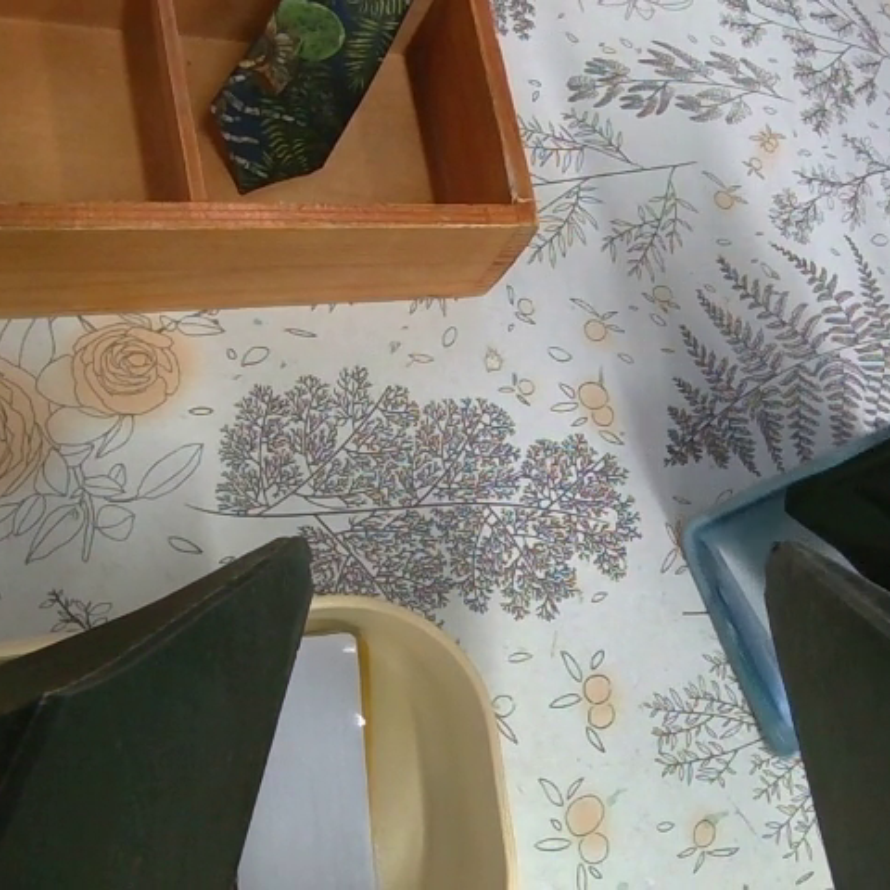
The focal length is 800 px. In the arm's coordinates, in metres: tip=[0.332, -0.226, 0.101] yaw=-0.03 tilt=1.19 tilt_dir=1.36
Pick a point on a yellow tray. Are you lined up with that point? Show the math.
Yellow tray: at (434, 759)
Where the gripper would land if lowered straight down: (410, 599)
Error right in the picture ≈ 0.005 m
Error up in the picture ≈ -0.043 m
Picture right, in the arm's axes = (cos(yaw), sin(yaw)) = (cos(-0.03), sin(-0.03)) = (1.000, -0.030)
Picture up, in the arm's axes = (-sin(yaw), cos(yaw)) = (0.030, 1.000)
Move = error right × picture right + error up × picture up = 0.005 × (1.000, -0.030) + (-0.043) × (0.030, 1.000) = (0.004, -0.043) m
Goal = tip + move = (0.332, -0.226) + (0.004, -0.043) = (0.336, -0.269) m
Length of the move = √(0.004² + (-0.043)²) = 0.043 m
Lined up (within 0.02 m)? 0.043 ≥ 0.02, so no
